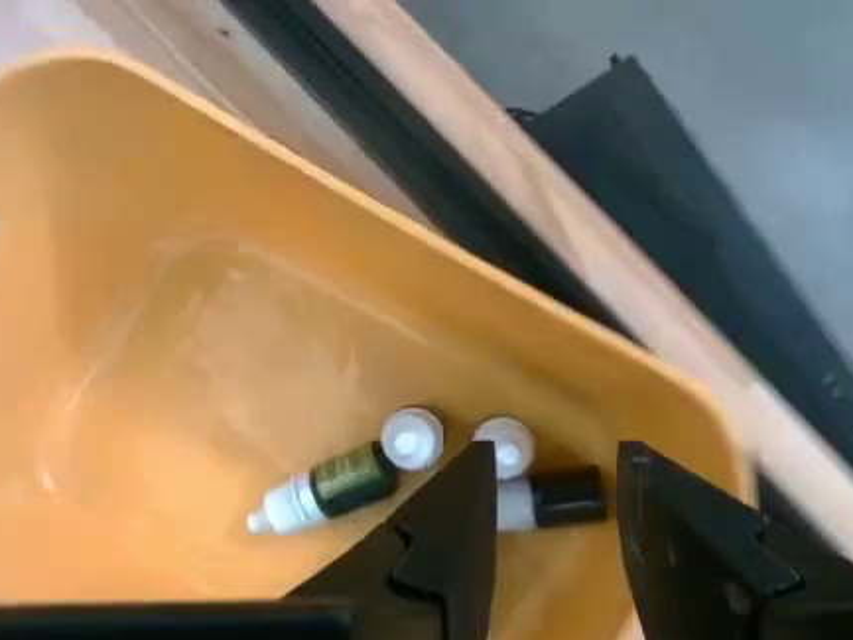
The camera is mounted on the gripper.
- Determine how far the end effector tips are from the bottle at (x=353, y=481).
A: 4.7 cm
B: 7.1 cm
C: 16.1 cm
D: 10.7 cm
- D
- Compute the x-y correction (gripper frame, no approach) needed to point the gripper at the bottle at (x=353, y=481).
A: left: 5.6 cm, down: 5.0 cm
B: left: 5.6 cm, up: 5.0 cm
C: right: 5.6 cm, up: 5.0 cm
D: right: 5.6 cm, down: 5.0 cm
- A
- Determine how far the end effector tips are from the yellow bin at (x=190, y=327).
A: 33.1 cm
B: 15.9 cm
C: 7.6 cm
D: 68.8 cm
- B
